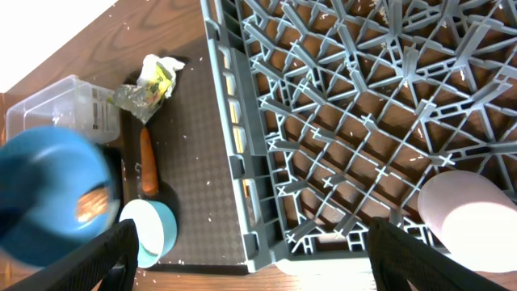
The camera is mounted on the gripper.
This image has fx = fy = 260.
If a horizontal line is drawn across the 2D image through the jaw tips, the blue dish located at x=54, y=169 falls above it.
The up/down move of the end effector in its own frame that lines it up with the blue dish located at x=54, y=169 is 5.3 inches down.
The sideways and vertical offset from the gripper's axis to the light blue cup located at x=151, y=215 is 7.8 inches left and 9.9 inches down.
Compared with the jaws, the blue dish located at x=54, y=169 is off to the left.
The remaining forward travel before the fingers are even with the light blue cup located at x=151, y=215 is 12.4 inches.
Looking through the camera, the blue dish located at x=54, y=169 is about 16.1 inches away.
